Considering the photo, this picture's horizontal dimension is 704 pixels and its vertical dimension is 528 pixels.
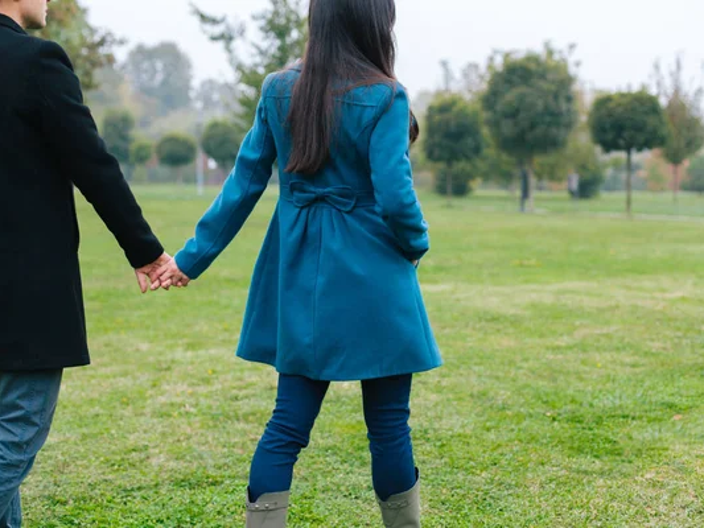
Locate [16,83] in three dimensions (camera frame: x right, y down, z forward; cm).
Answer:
(-91, -49, 231)

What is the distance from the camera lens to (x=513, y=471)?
11.7ft

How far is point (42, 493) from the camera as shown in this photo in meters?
3.39

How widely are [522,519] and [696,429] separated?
4.86 feet

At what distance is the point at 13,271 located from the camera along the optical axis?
7.62 ft

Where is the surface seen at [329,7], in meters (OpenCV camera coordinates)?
(-0.07, -0.75, 2.47)

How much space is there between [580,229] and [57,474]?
62.1ft

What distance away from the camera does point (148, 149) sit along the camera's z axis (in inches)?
2258

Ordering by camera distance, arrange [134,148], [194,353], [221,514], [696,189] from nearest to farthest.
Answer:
1. [221,514]
2. [194,353]
3. [696,189]
4. [134,148]

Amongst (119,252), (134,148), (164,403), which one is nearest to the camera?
(164,403)

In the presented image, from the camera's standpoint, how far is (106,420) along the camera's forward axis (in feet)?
14.4

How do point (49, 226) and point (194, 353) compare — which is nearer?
point (49, 226)

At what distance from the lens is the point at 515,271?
11.6 m

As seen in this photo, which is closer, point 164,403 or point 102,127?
point 164,403

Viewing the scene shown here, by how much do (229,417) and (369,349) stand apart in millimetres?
2195

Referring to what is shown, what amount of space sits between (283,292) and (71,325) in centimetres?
61

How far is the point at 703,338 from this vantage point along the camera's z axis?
6473 mm

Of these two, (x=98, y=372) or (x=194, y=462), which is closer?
(x=194, y=462)

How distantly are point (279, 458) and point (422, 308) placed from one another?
61 cm

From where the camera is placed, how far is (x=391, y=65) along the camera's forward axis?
257 centimetres

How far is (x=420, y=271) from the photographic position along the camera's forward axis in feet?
38.2

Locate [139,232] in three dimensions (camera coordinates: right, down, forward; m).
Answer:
(-0.65, -0.10, 2.61)

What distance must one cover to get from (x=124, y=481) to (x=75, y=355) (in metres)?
1.28
